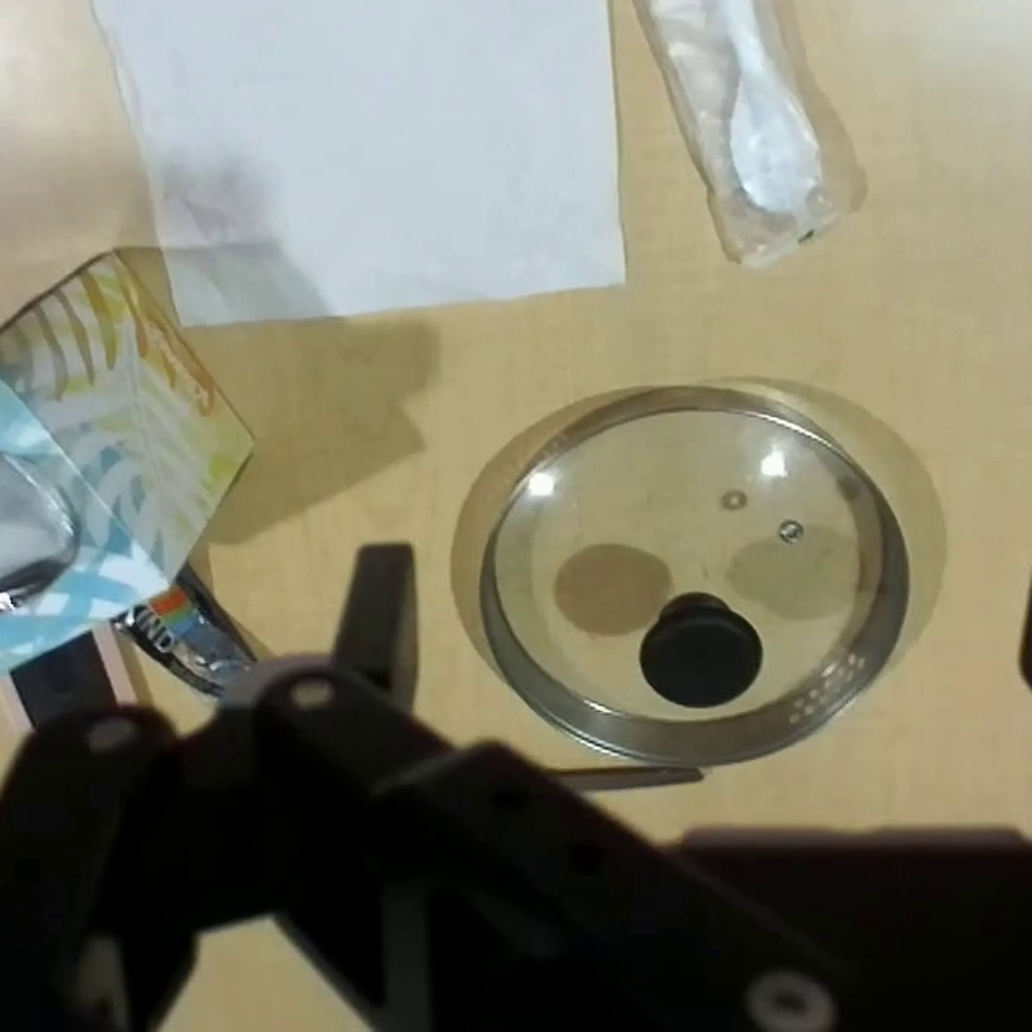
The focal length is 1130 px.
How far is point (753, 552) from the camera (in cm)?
57.1
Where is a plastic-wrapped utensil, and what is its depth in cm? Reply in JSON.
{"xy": [748, 91], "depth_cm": 45.8}
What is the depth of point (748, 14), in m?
0.447
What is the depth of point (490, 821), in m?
0.089
